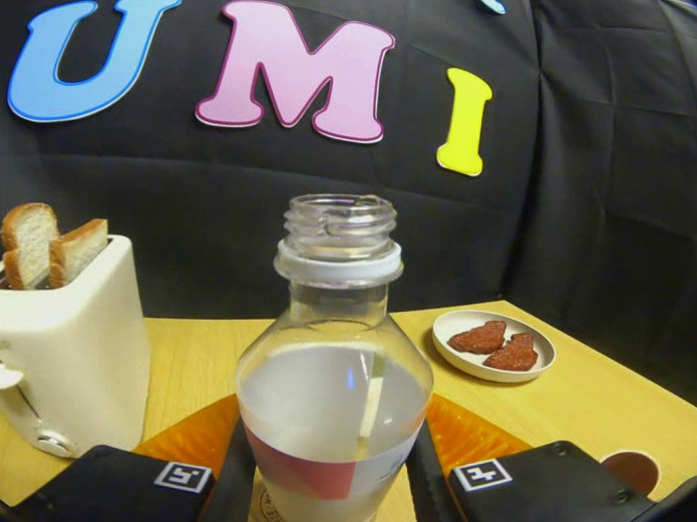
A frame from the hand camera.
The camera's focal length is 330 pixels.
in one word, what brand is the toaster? can't tell, no brand name is readable on it in the photo
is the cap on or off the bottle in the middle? off, the top is open
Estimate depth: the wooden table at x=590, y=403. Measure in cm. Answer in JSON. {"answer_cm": 31.0}
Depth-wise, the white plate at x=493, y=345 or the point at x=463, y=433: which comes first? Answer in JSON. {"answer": "point at x=463, y=433"}
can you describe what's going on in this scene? a gripper with orange ribbed pads is around a clear bottle at a light wooden table. there's a cream toaster with bread on the left and a pale plate with two reddish-brown pieces of food on the right. behind it all is a black cloth backdrop with big colorful letters.
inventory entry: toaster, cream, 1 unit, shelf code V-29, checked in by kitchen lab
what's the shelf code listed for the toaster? the toaster's shelf code is V-29.
